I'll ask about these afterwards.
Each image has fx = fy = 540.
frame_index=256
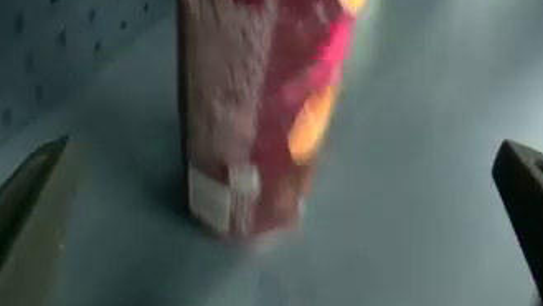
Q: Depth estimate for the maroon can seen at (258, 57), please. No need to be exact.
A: 184mm
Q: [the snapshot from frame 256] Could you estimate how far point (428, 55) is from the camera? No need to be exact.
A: 383mm
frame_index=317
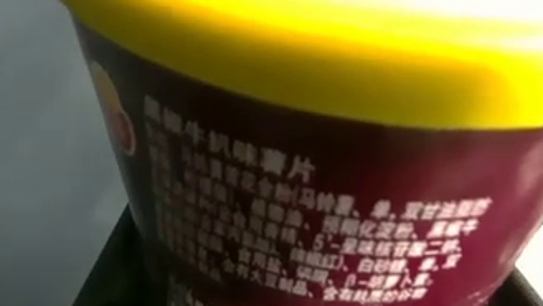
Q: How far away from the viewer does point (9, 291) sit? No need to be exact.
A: 226mm
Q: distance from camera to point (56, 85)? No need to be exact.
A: 315mm
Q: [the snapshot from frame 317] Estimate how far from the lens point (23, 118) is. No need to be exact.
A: 295mm
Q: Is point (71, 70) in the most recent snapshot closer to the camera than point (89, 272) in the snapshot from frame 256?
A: no
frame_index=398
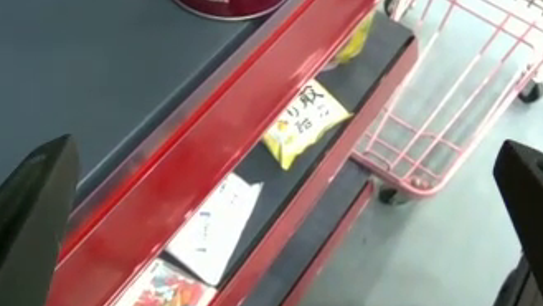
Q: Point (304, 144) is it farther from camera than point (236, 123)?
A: yes
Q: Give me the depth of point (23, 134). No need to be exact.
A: 213mm
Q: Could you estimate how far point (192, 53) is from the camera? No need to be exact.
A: 242mm
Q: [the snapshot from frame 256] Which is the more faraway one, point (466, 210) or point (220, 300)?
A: point (466, 210)
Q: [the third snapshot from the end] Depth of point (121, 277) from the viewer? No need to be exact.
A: 258mm
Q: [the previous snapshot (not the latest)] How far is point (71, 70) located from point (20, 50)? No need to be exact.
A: 40mm
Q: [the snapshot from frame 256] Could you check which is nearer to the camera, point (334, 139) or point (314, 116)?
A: point (314, 116)
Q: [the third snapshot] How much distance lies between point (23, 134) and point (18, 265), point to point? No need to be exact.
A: 135mm
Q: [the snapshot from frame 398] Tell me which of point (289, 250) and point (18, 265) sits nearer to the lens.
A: point (18, 265)
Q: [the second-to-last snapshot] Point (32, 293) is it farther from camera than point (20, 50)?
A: no
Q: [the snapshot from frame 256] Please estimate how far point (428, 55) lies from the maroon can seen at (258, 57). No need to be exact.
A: 231mm
